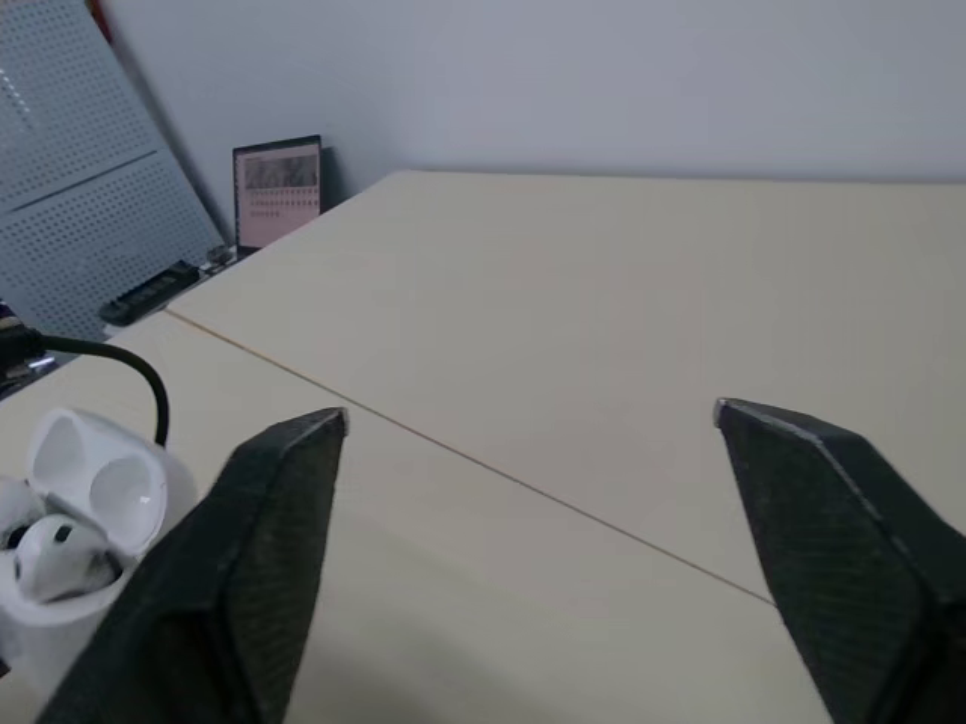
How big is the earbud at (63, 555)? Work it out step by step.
Actual span ≈ 1.5 cm
Edge pixels: (53, 514), (73, 595)
Span in pixels = √((73 − 53)² + (595 − 514)²) = 83 px
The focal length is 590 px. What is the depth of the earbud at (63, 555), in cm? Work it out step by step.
Distance from the camera = focal length × actual span ÷ span in pixels = 590 × 1.5 ÷ 83 = 10.7 cm
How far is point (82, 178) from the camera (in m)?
1.19
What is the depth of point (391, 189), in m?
0.82
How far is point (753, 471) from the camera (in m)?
0.09
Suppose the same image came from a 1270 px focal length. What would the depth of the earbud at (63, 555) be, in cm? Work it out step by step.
Distance from the camera = focal length × actual span ÷ span in pixels = 1270 × 1.5 ÷ 83 = 23.0 cm
